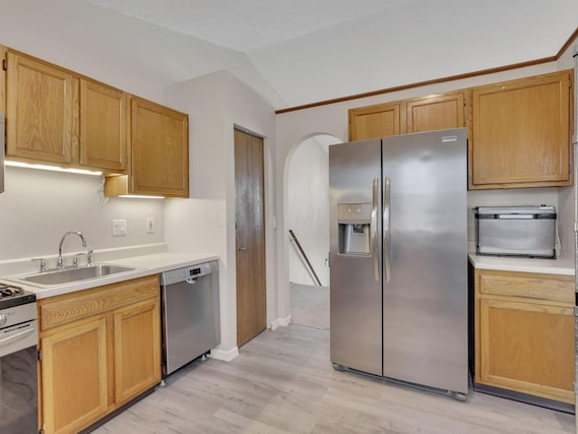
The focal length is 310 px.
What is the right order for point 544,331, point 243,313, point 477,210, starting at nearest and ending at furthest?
point 544,331
point 477,210
point 243,313

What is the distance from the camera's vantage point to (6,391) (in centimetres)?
137

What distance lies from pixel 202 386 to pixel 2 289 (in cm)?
143

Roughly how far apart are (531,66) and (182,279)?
3219 mm

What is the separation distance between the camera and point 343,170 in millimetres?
2429

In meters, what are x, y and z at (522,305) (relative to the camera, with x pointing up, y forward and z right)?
(-0.57, 2.05, 1.51)

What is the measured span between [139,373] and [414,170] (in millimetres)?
2349

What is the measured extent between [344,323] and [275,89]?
2525mm

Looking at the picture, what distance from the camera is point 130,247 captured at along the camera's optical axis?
2649 mm

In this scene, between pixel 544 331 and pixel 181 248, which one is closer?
pixel 544 331

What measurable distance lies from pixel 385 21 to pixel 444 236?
5.68 ft

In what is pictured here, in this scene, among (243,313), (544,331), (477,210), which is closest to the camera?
(544,331)

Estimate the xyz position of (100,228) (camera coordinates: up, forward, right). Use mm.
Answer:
(-90, 2424, -1524)

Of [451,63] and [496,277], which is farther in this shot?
[451,63]

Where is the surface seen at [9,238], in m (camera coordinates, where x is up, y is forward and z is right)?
(-0.13, 1.88, -1.76)

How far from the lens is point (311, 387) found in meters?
2.27

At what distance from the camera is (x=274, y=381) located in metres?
2.34

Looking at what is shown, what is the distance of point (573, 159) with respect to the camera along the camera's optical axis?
218 cm

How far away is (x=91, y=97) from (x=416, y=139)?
7.43 feet

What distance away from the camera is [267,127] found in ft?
11.0

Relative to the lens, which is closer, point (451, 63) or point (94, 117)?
point (94, 117)

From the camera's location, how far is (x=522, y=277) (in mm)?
2045

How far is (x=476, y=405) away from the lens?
208 cm
